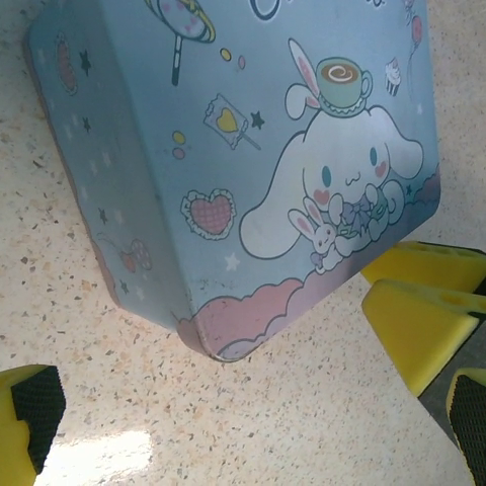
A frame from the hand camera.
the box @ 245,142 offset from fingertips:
0.3 cm to the left, 4.4 cm up, 5.8 cm forward
